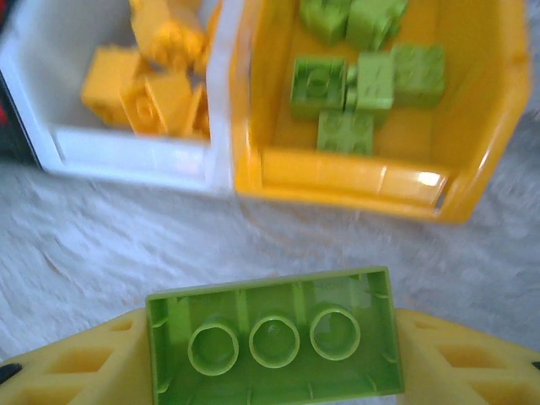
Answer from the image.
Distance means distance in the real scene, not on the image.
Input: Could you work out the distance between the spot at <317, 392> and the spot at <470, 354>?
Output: 1.4 inches
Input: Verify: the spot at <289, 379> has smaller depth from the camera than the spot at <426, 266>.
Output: yes
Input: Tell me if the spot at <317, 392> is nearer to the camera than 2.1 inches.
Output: no
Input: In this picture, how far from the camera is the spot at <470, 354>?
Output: 2.8 inches
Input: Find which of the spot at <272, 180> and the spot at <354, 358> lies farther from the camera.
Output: the spot at <272, 180>
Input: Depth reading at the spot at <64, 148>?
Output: 7.4 inches
